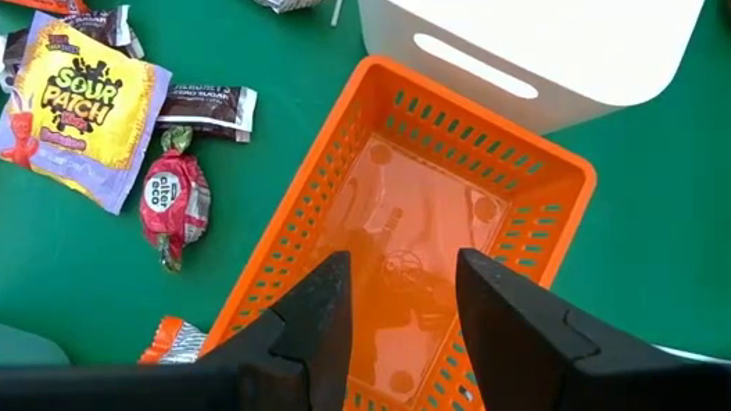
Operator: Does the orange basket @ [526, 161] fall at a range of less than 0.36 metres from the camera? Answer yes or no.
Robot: Yes.
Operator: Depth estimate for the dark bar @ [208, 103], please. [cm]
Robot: 23.4 centimetres.
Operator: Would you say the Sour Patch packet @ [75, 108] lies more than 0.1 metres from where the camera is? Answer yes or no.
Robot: Yes.
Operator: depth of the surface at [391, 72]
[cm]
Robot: 19.4 centimetres.
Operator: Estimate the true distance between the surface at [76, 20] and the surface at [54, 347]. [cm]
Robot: 16.9 centimetres.
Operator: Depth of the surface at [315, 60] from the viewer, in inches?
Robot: 10.0 inches.
